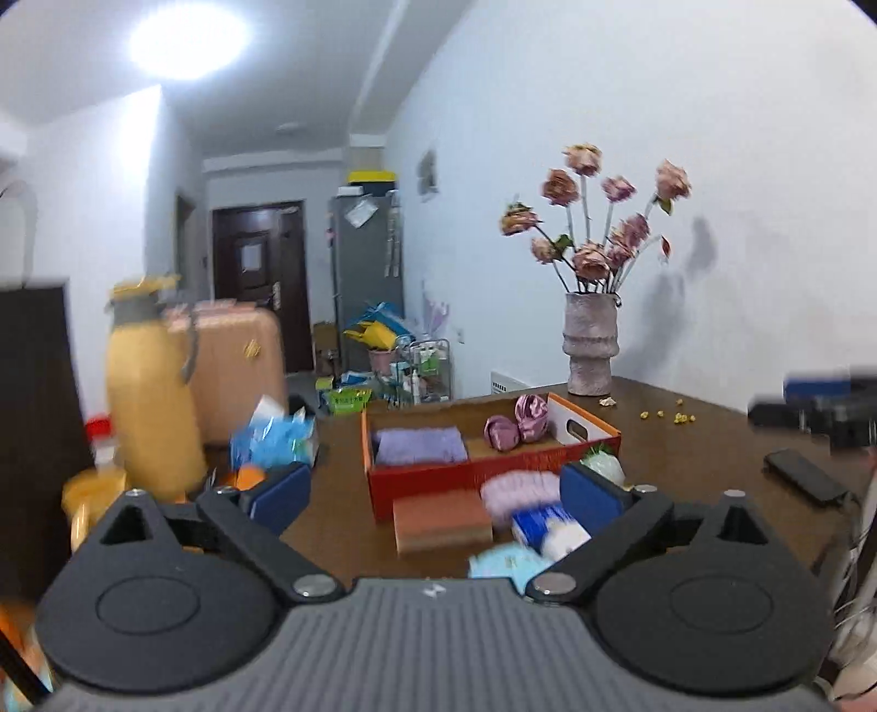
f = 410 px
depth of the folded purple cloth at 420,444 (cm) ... 62
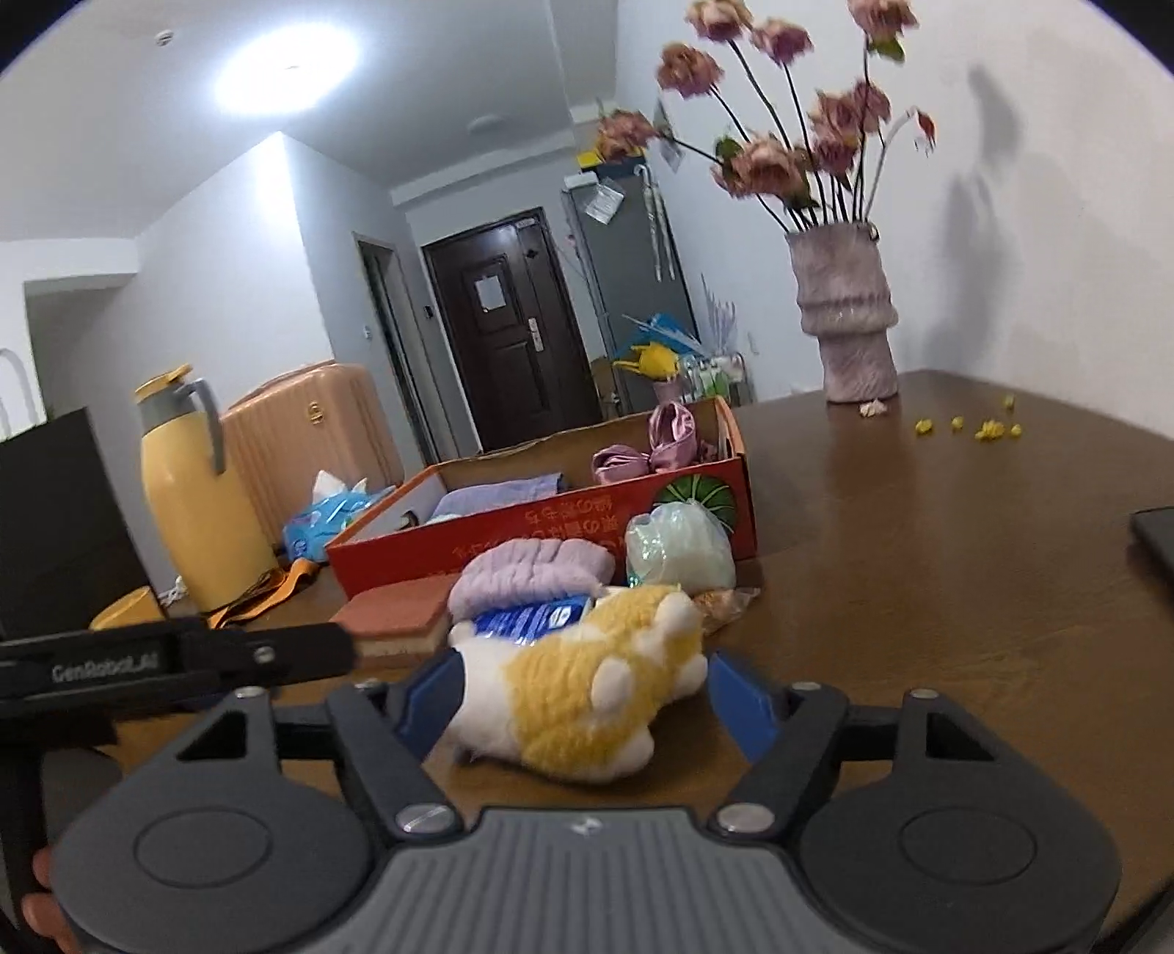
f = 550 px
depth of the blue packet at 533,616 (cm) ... 31
